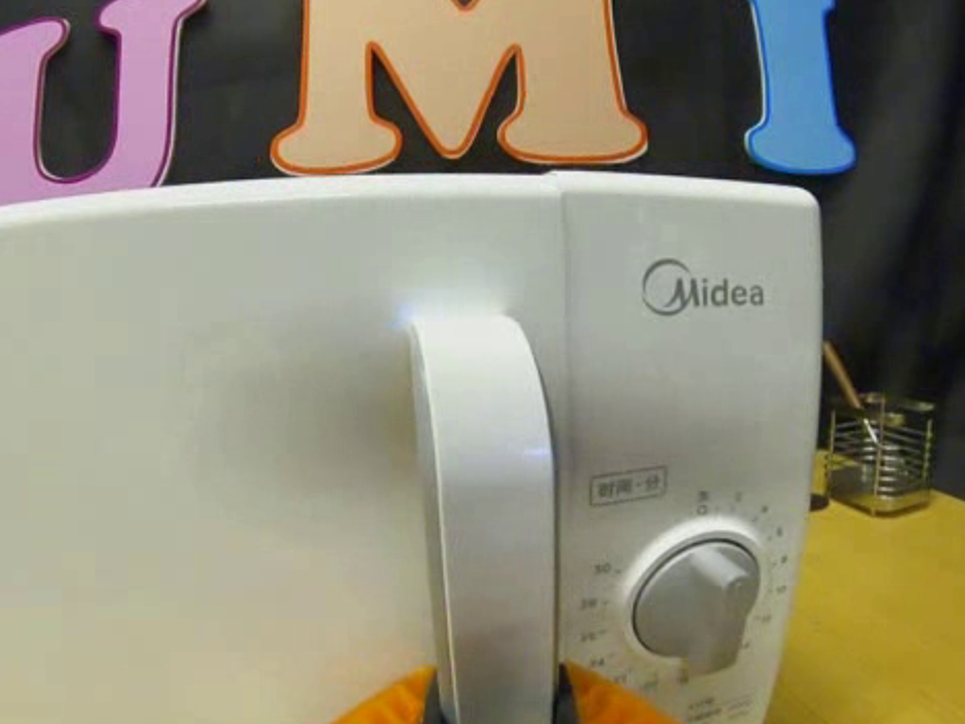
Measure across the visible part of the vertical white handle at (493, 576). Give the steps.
Actual span ≈ 2.0 cm
Edges: (434, 582), (555, 570)
Span in the image = √((555 - 434)² + (582 - 570)²) = 122 px
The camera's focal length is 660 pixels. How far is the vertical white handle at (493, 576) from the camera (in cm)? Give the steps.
Distance = focal length × actual span / span in the image = 660 × 2.0 / 122 = 10.8 cm
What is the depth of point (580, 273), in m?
0.13
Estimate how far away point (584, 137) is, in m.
0.55
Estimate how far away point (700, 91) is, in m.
0.57
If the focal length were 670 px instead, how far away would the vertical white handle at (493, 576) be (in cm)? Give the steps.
Distance = focal length × actual span / span in the image = 670 × 2.0 / 122 = 11.0 cm
